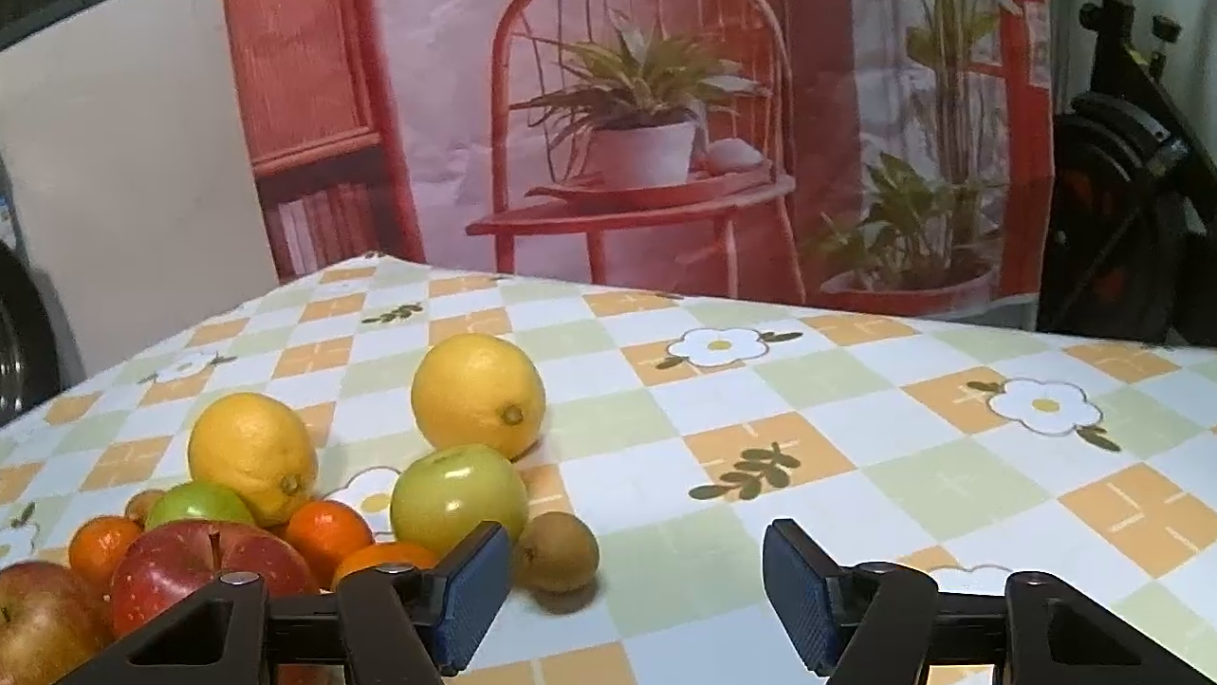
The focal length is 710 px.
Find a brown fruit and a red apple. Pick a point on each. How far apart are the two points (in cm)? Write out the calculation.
Brown fruit: at (555, 559), depth: about 21.7 cm
Red apple: at (175, 559), depth: about 15.4 cm
Gap in the image plane: about 9.7 cm
Depth gap = 21.7 - 15.4 = 6.3 cm
Straight-line distance = sqrt(gap in the image plane^2 + depth gap^2) = sqrt(9.7^2 + 6.3^2) = 11.6 cm
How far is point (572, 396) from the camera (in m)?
0.362
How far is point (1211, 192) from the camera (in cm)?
80.5
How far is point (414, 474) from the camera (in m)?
0.233
